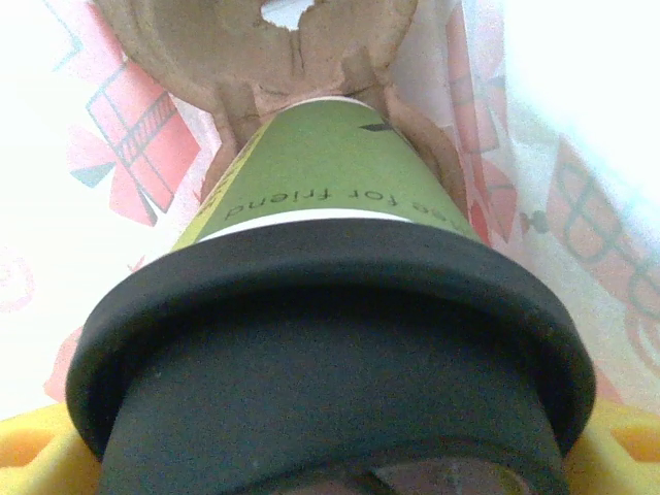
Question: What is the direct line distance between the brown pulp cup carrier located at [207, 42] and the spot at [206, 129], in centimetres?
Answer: I'd say 3.7 centimetres.

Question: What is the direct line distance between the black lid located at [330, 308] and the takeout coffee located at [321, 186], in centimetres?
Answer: I'd say 2.9 centimetres.

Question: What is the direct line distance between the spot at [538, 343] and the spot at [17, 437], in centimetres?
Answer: I'd say 9.0 centimetres.

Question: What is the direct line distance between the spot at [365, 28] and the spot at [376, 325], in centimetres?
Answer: I'd say 14.1 centimetres.

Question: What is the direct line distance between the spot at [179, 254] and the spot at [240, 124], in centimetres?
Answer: I'd say 12.2 centimetres.

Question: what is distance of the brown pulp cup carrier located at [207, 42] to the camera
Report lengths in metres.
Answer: 0.165 metres from the camera.

